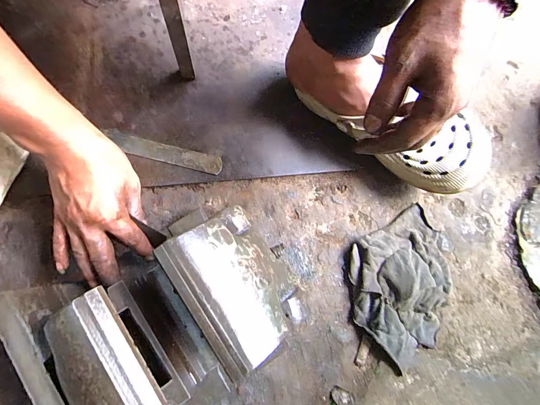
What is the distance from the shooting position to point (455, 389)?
365mm

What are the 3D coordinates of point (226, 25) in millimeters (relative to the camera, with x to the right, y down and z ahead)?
(-64, -259, 456)

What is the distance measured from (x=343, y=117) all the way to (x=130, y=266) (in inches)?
11.83

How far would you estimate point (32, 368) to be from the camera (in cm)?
23.4

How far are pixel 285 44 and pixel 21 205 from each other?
1.334 feet

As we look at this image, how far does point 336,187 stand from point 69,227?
308 mm

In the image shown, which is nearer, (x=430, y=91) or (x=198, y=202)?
(x=430, y=91)

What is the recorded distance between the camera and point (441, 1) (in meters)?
0.195

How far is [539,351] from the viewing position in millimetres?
376

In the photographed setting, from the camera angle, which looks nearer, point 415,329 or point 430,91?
point 430,91

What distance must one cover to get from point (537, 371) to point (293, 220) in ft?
1.091

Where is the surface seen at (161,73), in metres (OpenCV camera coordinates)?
(-0.150, -0.178, 0.431)

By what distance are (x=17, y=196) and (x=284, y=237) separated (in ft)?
1.090

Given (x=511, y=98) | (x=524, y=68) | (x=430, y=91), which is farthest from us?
(x=524, y=68)

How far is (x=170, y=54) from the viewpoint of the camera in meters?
0.433

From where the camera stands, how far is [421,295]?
363 mm

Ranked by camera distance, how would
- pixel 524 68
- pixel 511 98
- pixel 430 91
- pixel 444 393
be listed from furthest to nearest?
1. pixel 524 68
2. pixel 511 98
3. pixel 444 393
4. pixel 430 91

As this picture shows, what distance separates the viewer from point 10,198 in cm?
37.6

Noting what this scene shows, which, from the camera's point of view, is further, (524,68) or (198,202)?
(524,68)

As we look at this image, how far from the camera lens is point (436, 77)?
0.205 metres

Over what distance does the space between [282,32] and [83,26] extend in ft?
0.938

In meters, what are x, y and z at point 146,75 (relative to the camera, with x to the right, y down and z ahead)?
(-0.170, -0.176, 0.429)

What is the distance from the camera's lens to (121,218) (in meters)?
0.297
